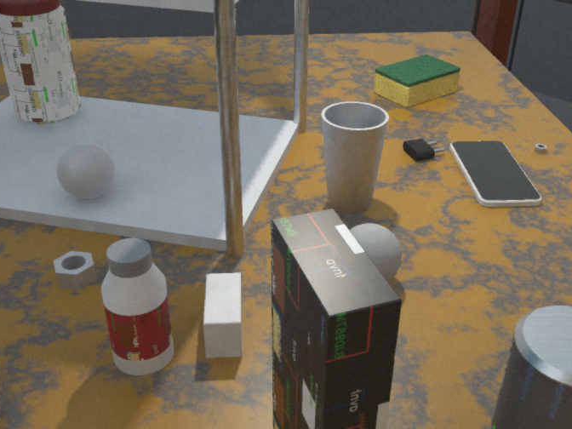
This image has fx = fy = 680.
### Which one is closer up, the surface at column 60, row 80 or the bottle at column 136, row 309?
bottle at column 136, row 309

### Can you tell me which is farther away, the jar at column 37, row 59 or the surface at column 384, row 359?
jar at column 37, row 59

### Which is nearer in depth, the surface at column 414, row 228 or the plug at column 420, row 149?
surface at column 414, row 228

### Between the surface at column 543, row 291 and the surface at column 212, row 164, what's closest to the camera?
surface at column 543, row 291

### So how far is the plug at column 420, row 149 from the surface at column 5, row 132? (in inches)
19.6

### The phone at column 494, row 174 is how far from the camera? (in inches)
30.1

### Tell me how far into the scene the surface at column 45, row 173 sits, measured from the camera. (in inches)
29.6

